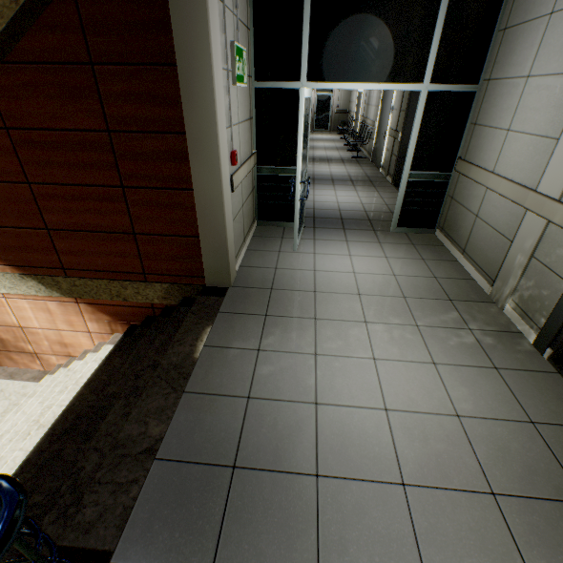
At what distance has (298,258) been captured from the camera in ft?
13.8

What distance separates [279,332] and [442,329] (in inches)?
62.5

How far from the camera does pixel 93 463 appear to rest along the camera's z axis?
200cm

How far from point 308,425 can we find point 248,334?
104 cm

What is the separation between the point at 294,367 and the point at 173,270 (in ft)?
6.20

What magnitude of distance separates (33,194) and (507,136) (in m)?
5.13

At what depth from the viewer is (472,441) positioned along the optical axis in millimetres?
2007

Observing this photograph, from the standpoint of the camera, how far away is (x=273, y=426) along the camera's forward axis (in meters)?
2.07

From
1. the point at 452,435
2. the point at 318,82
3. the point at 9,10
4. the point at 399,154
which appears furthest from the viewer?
the point at 399,154

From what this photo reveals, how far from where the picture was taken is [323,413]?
2.16m

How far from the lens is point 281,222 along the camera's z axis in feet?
17.0

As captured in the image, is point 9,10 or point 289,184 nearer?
point 9,10

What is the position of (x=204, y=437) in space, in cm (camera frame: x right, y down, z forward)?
(-50, 102, 199)

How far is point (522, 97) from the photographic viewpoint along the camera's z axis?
3.20 m

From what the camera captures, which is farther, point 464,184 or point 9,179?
point 464,184

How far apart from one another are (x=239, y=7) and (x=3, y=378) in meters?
5.86

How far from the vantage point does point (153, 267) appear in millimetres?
3531

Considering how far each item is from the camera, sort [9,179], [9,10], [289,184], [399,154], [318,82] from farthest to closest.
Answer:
[399,154] → [289,184] → [318,82] → [9,179] → [9,10]

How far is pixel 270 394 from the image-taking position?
229 cm

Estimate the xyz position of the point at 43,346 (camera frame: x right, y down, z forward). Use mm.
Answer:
(-3457, 952, 4402)

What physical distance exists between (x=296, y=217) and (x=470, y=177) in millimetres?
2326

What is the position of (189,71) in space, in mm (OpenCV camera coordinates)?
(-746, -1702, 2485)
